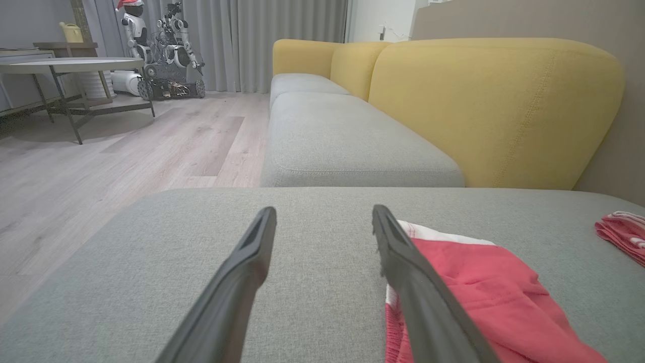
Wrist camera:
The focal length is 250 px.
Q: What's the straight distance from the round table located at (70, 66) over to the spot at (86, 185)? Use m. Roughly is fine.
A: The real-world distance between the round table located at (70, 66) and the spot at (86, 185) is approximately 0.84 meters.
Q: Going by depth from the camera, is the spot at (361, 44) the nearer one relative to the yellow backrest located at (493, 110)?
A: No.
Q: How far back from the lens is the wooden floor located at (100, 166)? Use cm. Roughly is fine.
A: The camera is separated from the wooden floor located at (100, 166) by 124 centimeters.
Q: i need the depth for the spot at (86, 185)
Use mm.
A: Measured from the camera, the spot at (86, 185) is 1083 millimeters away.
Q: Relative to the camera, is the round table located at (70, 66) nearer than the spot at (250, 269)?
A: No.
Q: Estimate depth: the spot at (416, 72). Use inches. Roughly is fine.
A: The spot at (416, 72) lies at roughly 40 inches from the camera.
